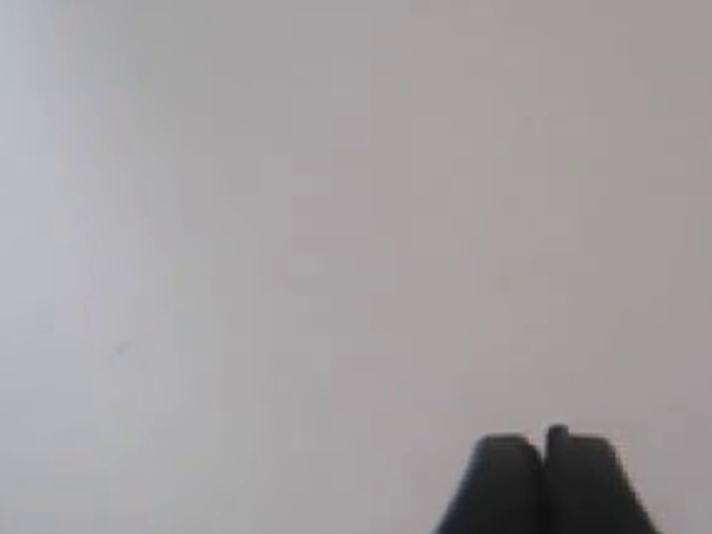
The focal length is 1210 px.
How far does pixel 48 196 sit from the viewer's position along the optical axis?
32.0 centimetres

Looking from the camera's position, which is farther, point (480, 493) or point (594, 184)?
point (594, 184)

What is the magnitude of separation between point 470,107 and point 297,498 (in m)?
0.12

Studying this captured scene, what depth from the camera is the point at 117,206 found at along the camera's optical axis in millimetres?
314

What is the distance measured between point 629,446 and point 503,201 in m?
0.08

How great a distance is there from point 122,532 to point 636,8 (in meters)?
0.20

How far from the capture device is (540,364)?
26.2 cm

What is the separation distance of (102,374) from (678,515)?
0.418 feet

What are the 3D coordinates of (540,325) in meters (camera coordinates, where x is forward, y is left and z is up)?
(0.269, -0.041, -0.013)

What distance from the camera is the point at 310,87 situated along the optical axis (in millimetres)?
338

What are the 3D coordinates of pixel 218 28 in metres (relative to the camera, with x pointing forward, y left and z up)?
(0.362, 0.040, 0.070)

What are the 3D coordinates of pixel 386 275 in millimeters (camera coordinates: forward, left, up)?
(286, -7, -2)

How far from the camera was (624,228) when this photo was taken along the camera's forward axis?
28.5 cm

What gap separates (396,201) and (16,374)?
0.309 feet

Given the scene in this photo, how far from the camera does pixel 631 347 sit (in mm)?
261

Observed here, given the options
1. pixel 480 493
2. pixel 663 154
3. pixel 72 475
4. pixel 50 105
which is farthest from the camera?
pixel 50 105

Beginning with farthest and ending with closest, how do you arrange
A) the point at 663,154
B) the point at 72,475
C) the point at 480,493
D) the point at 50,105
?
the point at 50,105, the point at 663,154, the point at 72,475, the point at 480,493

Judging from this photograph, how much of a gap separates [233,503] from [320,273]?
62 mm

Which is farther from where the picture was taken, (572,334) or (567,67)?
(567,67)

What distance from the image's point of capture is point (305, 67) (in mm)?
344

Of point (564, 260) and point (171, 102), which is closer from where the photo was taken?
point (564, 260)

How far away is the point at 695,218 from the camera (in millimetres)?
284

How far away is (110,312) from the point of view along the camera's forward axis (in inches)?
11.43
